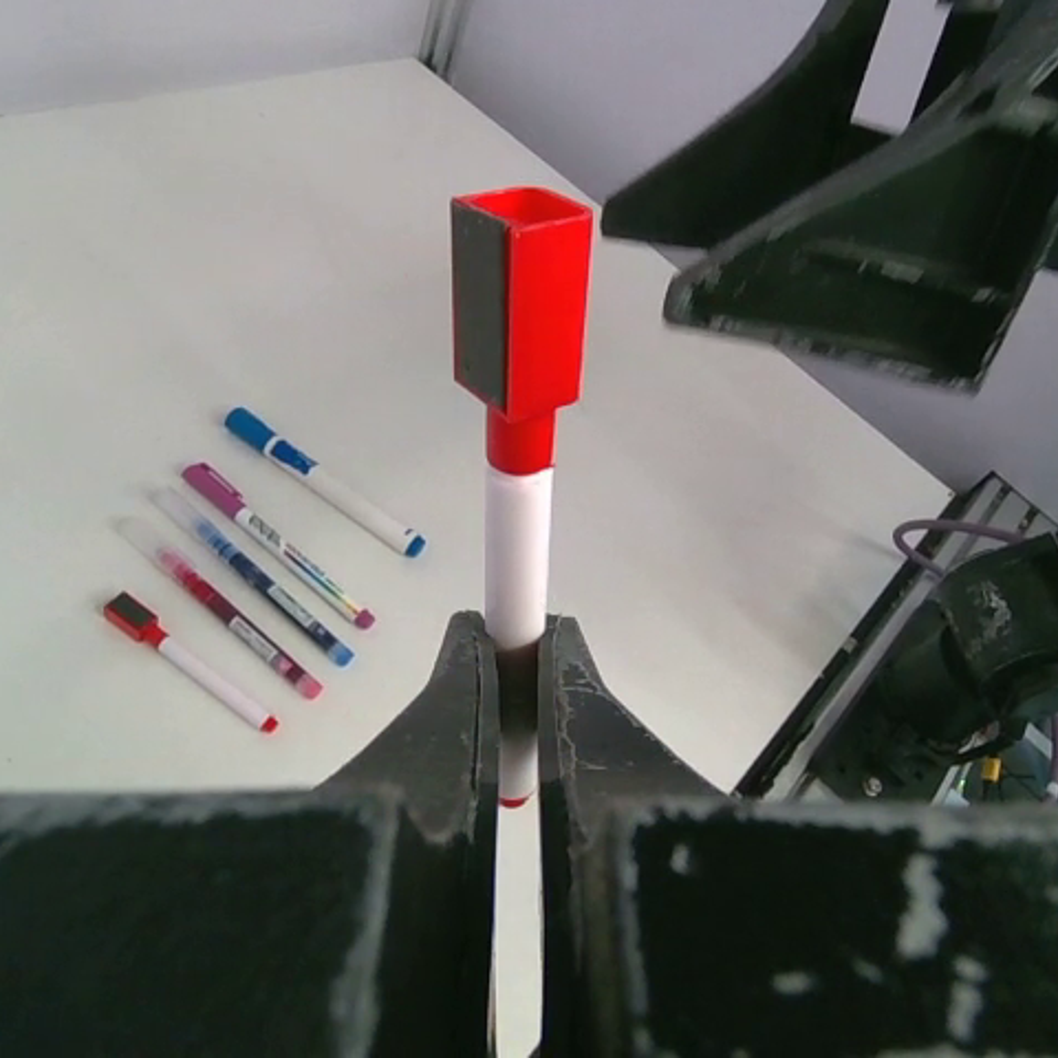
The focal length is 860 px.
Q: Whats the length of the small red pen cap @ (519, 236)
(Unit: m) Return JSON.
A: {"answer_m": 0.03}
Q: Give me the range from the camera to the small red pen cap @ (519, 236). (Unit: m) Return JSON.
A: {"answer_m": 0.09}
